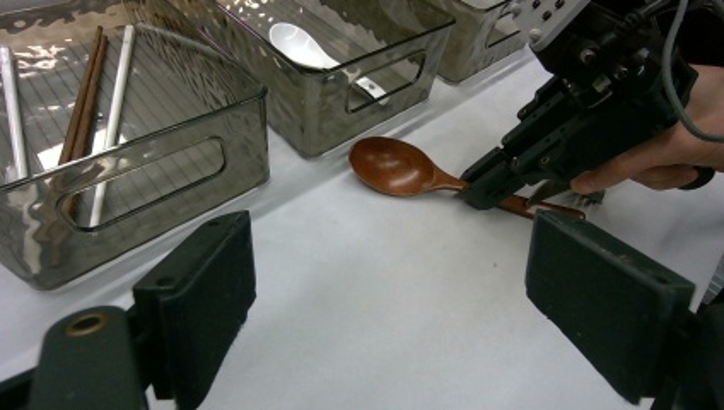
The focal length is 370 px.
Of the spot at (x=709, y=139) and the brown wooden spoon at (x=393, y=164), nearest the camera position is the spot at (x=709, y=139).
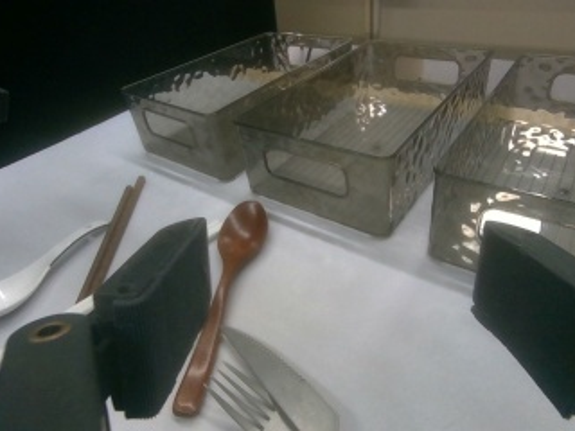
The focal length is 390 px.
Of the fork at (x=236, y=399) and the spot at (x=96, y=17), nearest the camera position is the fork at (x=236, y=399).
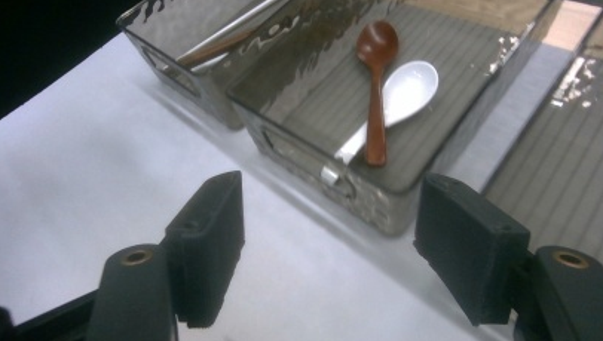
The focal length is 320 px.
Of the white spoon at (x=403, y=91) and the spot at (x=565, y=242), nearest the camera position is the spot at (x=565, y=242).
